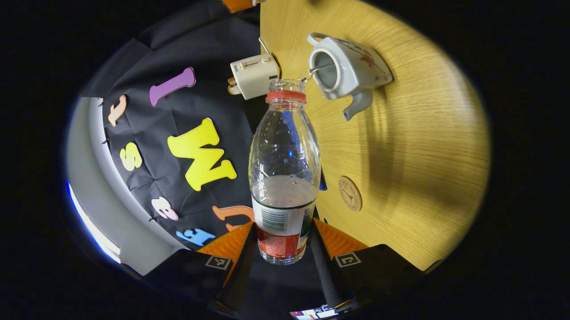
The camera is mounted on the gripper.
What's the distance from my viewpoint to the surface at (256, 63)?
A. 32.9 centimetres B. 66.7 centimetres
A
What's the distance from my viewpoint to the surface at (376, 199)?
A. 21.1 centimetres B. 39.3 centimetres
A
What's the distance from my viewpoint to the surface at (360, 181)?
A. 53.8 centimetres B. 78.6 centimetres C. 25.3 centimetres D. 36.9 centimetres
C
